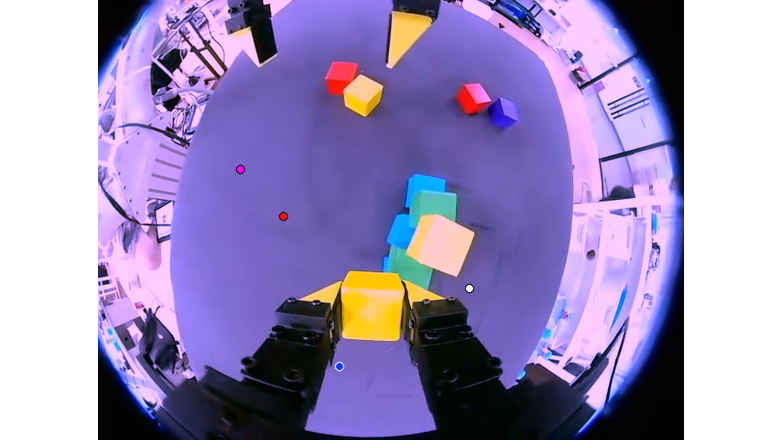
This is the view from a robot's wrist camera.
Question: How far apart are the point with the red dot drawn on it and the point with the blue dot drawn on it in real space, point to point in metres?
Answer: 0.197 metres

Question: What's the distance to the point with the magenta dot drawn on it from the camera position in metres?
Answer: Looks like 0.180 metres.

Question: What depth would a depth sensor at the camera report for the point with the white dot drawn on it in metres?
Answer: That's 0.204 metres.

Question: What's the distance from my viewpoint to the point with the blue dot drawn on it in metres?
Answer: 0.184 metres from the camera.

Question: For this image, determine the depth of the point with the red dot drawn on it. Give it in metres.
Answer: About 0.185 metres from the camera.

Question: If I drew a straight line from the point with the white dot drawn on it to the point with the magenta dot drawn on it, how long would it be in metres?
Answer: Estimated: 0.307 metres.

